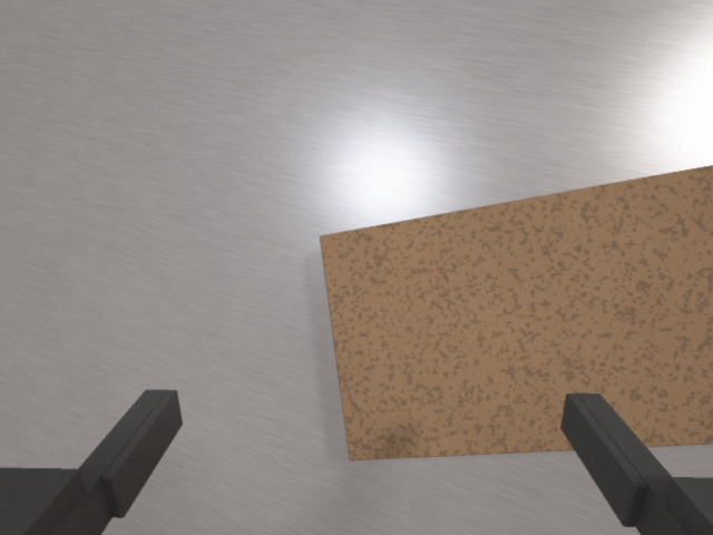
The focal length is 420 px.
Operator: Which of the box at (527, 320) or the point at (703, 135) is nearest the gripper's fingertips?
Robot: The box
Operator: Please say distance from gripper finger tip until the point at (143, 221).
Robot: 20.2 cm
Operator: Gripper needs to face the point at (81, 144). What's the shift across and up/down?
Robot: 17.9 cm left, 5.7 cm up
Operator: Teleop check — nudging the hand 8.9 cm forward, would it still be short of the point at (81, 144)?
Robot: Yes
